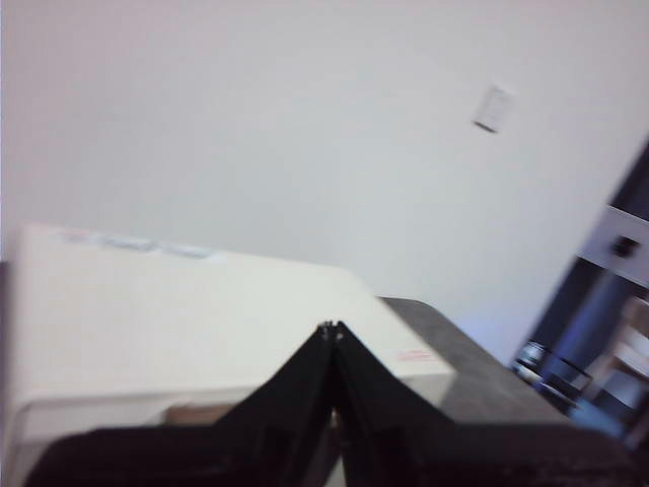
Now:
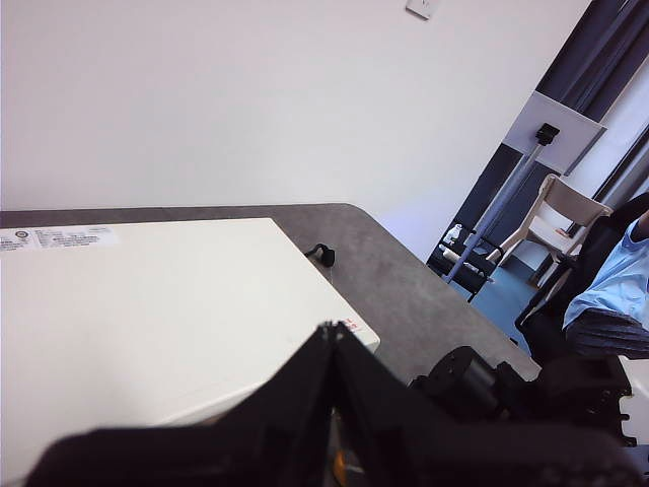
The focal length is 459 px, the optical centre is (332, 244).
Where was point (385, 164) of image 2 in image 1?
[456, 263]
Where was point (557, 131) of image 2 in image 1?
[636, 244]
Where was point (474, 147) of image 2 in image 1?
[547, 255]
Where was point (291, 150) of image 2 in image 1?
[366, 240]
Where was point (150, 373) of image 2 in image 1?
[243, 350]
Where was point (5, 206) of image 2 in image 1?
hidden
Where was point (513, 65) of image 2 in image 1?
[581, 176]
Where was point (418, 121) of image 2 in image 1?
[487, 223]
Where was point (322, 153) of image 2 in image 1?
[395, 246]
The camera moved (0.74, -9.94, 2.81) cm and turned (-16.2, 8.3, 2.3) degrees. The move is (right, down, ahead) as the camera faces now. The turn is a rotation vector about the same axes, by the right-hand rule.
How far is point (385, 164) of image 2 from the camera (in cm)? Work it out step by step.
Match in image 1: (456, 263)
Lens distortion: small
Without the rotation = (456, 263) rotated by (16.2, -8.3, -2.3) degrees = (387, 128)
Shift in y = 128 - 164 = -36 px
Pixels from centre = 128 - 244 = -116 px
Depth = (focal length × move down - pixels from centre × move ahead) / shift = (459 × (-9.94) - (-116) × 2.81) / (-36) = (-4562.46 - (-325.96)) / (-36) = -4236.5 / (-36) = 117.7 cm
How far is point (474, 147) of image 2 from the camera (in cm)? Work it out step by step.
Match in image 1: (547, 255)
Lens distortion: small
Without the rotation = (547, 255) rotated by (16.2, -8.3, -2.3) degrees = (474, 118)
Shift in y = 118 - 147 = -29 px
Pixels from centre = 118 - 244 = -126 px
Depth = (focal length × move down - pixels from centre × move ahead) / shift = (459 × (-9.94) - (-126) × 2.81) / (-29) = (-4562.46 - (-354.06)) / (-29) = -4208.4 / (-29) = 145.1 cm
